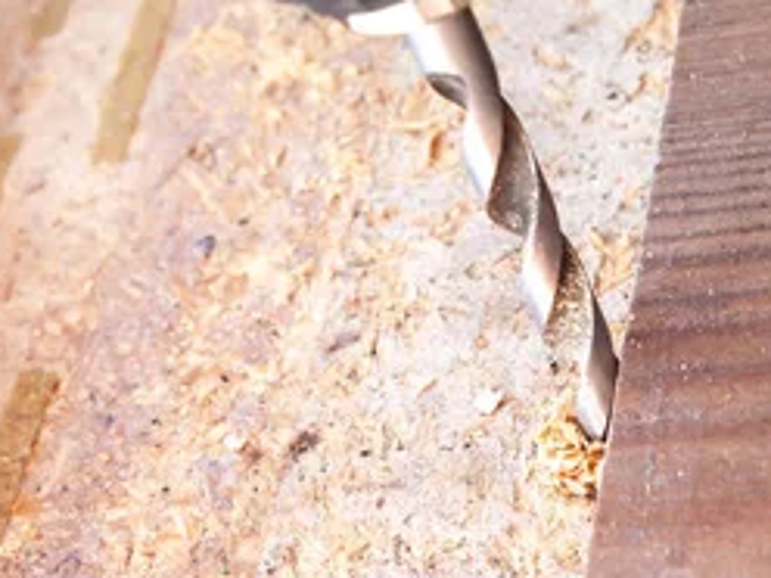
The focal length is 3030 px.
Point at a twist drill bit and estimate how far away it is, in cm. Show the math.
Position in the image: (523, 209)
Endpoints: (439, 20), (604, 436)
Size in the image = sqrt((604 - 439)^2 + (436 - 20)^2) = 448 px
Physical size: about 5.8 cm
Depth = focal length * physical size / size in the image = 3030 * 5.8 / 448 = 39.2 cm
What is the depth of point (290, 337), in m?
0.513
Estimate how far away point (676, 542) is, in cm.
36.8
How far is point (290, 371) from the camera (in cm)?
50.7
